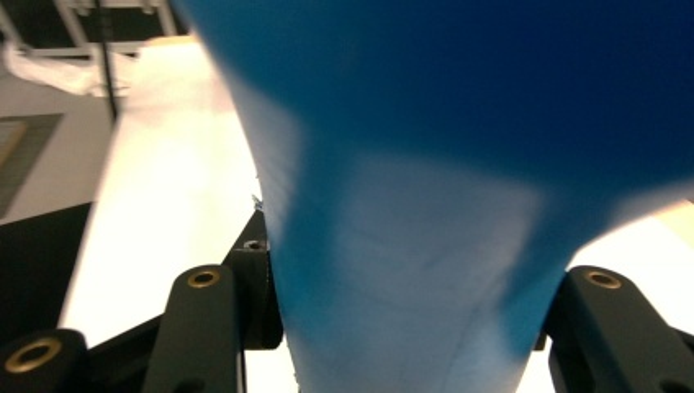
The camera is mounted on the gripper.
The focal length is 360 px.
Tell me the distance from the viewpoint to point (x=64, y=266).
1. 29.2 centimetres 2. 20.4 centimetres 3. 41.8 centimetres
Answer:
3.
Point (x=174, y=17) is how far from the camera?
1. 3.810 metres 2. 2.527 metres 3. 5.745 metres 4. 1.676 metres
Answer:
4.
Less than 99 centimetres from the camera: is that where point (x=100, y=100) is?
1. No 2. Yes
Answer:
1.
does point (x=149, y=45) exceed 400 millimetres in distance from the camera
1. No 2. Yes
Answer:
2.
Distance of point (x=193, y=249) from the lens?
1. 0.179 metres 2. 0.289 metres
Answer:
2.
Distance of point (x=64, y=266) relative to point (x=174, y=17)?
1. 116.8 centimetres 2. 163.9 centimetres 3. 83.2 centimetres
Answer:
2.
